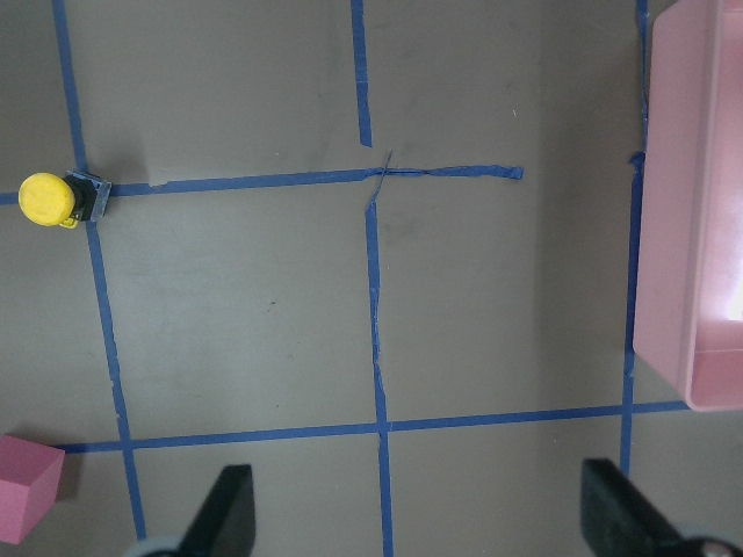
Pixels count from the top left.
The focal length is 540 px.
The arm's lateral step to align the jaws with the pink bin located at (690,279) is 22 centimetres right.
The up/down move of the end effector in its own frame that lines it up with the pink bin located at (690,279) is 3 centimetres up.
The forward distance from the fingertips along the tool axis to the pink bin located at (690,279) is 24 centimetres.
